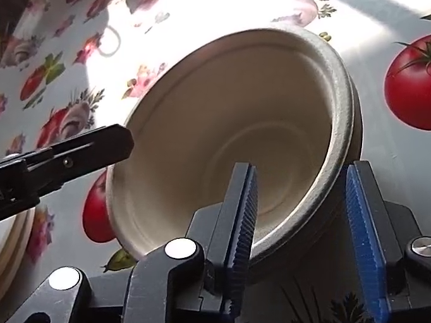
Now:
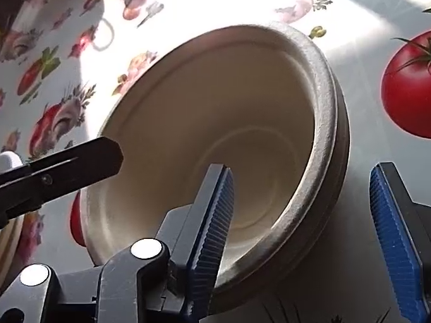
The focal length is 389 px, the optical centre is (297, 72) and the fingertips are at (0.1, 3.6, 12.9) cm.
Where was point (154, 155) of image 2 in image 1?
[174, 152]
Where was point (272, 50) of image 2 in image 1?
[288, 51]
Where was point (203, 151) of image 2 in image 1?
[220, 145]
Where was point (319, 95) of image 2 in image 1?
[336, 90]
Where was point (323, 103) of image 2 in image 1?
[340, 98]
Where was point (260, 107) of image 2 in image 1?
[276, 104]
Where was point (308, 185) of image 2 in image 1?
[327, 174]
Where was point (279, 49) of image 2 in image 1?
[295, 50]
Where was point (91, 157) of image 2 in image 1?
[107, 142]
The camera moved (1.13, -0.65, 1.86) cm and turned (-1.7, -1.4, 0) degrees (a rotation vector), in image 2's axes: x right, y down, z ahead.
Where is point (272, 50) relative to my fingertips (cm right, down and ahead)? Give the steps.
Same point in image 1: (288, 51)
Lens distortion: small
Without the rotation = (288, 51) rotated by (1.7, 1.4, 0) degrees = (297, 39)
Disparity in x = 297 - 272 = 25 px
Pixels from centre = 297 - 297 = 0 px
Depth = (focal length · move right - pixels from centre · move ahead) / disparity = (389 · 1.13 - 0 · 1.86) / 25 = (439.57 - 0) / 25 = 439.57 / 25 = 17.6 cm
Right of the camera = (x - centre x) · depth / focal length = (272 - 297) · 17.6 / 389 = -1.1 cm
Down from the camera = (y - centre y) · depth / focal length = (50 - 72) · 17.6 / 389 = -1.0 cm
Offset = (right, down, depth) - fingertips = (-1.1, -1.0, 17.6) - (0.1, 3.6, 12.9) = (-1.2, -4.6, 4.7) cm
Between the fingers? no
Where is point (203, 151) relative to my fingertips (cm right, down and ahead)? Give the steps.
Same point in image 1: (220, 145)
Lens distortion: small
Without the rotation = (220, 145) rotated by (1.7, 1.4, 0) degrees = (230, 133)
Disparity in x = 230 - 203 = 27 px
Pixels from centre = 230 - 297 = -67 px
Depth = (focal length · move right - pixels from centre · move ahead) / disparity = (389 · 1.13 - (-67) · 1.86) / 27 = (439.57 - (-124.62)) / 27 = 564.19 / 27 = 20.9 cm
Right of the camera ≈ -5.2 cm
Down from the camera ≈ 4.4 cm
Offset = (right, down, depth) - fingertips = (-5.2, 4.4, 20.9) - (0.1, 3.6, 12.9) = (-5.3, 0.8, 8.0) cm
Between the fingers? no
